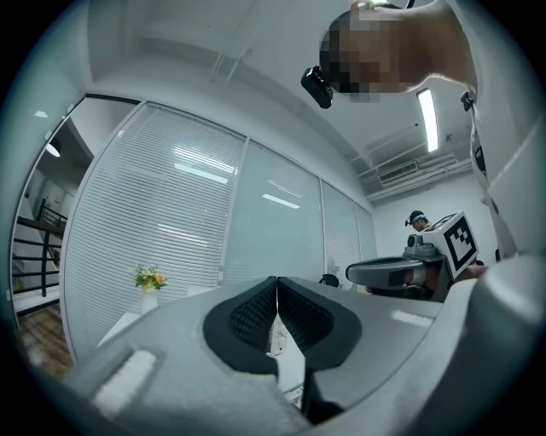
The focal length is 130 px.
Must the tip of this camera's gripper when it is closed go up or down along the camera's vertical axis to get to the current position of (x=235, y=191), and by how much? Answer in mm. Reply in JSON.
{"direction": "up", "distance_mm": 246}

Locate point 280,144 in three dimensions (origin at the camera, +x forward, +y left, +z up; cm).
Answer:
(143.4, -7.9, 86.0)

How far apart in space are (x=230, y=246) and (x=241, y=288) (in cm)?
83.7

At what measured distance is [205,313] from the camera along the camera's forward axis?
5.3 cm

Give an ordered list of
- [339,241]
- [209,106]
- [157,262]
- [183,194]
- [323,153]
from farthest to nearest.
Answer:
1. [323,153]
2. [339,241]
3. [209,106]
4. [183,194]
5. [157,262]

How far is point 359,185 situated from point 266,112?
8.427ft

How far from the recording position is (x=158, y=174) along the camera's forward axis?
0.691m

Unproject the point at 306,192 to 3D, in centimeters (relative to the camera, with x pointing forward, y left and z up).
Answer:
(147.3, -38.8, 27.8)

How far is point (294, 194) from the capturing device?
134.9cm

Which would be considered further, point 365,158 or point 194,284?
point 365,158

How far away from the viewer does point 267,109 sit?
4.879 feet

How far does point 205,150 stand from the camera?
927mm

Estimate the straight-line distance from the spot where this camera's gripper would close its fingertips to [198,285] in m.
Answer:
0.844

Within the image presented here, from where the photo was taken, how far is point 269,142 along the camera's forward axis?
133.9 centimetres

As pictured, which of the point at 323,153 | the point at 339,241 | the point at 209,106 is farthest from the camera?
the point at 323,153

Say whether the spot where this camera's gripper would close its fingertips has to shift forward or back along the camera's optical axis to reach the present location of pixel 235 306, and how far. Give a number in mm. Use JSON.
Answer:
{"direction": "back", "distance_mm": 48}

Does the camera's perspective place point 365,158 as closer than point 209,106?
No

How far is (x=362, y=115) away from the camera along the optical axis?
5.010 feet

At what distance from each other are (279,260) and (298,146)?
4.887 feet

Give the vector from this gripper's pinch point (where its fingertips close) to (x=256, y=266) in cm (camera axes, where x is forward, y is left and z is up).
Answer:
(80.9, 13.7, -33.3)

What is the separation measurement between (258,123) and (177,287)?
5.734 ft

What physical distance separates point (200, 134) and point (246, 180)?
1.964ft

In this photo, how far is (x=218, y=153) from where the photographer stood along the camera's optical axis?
0.986 meters

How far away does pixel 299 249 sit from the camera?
1.198 metres

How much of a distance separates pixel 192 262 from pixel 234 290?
824 millimetres

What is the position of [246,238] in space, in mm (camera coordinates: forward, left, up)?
(934, 204, -174)

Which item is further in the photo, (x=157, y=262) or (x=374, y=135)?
(x=374, y=135)
